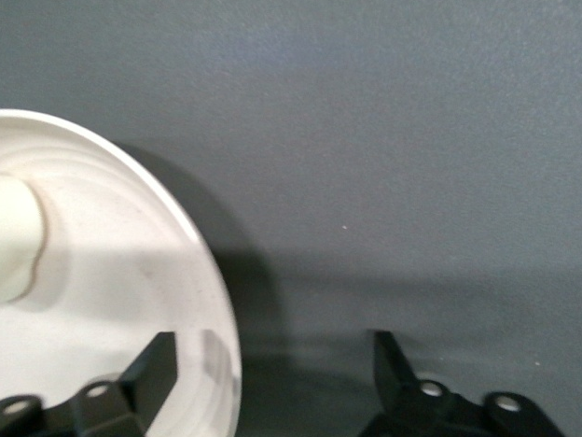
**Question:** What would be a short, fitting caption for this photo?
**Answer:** Gripper above a white dish

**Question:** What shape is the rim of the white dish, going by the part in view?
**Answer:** The rim looks round, as the visible part is a smooth curve.

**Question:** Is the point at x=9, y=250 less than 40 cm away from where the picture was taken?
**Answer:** Yes

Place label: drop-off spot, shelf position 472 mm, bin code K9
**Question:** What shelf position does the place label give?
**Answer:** 472 mm

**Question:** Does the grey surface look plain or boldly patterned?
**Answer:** Plain, with a fine grain

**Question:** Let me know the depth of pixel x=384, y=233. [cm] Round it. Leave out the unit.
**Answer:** 15

